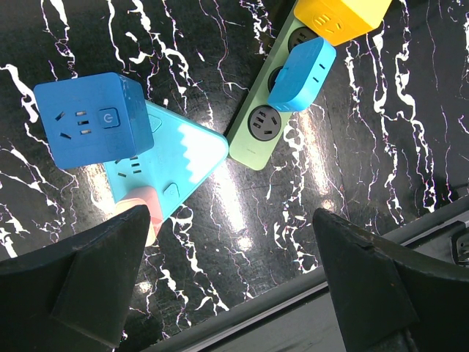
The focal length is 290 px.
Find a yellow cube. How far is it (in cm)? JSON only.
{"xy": [339, 21], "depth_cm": 25.5}
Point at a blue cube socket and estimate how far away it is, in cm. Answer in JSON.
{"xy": [93, 115], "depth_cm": 19.4}
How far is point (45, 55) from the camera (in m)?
0.258
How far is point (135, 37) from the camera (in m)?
0.275
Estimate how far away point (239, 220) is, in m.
0.338
